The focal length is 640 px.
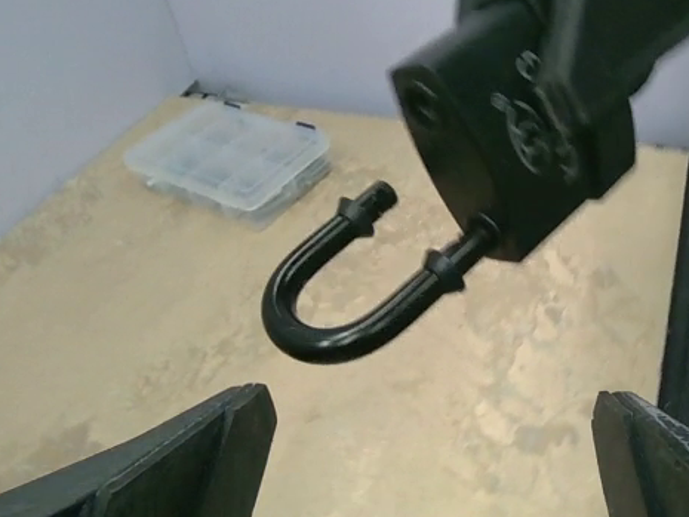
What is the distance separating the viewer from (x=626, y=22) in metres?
0.136

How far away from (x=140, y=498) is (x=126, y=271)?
626 mm

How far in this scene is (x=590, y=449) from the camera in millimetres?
434

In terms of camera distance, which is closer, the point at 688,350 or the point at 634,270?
the point at 688,350

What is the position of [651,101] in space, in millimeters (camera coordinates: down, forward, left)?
(-183, 694, -352)

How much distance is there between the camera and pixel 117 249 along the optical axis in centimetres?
72.3

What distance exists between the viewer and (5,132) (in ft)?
2.533

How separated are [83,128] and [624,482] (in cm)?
84.9

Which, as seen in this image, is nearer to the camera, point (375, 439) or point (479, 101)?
point (479, 101)

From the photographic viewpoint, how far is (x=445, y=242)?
63.1cm

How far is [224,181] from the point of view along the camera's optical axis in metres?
0.717

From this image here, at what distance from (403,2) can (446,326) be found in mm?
415

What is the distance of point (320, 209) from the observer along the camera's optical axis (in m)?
0.709

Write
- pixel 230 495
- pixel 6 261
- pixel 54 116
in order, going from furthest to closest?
pixel 54 116
pixel 6 261
pixel 230 495

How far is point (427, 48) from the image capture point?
0.142 m

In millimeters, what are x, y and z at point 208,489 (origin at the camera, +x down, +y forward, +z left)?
(41, 116, 24)

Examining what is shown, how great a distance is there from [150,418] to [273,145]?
333mm

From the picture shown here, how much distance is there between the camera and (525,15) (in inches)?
5.45

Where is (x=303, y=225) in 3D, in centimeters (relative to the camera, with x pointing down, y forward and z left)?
(-3.3, 69.4, 4.0)

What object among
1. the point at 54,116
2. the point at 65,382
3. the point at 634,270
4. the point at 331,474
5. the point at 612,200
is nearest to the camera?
the point at 331,474

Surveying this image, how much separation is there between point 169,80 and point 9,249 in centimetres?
33.7

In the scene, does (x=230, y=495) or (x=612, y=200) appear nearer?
(x=230, y=495)

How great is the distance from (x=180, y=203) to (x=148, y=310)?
0.167m
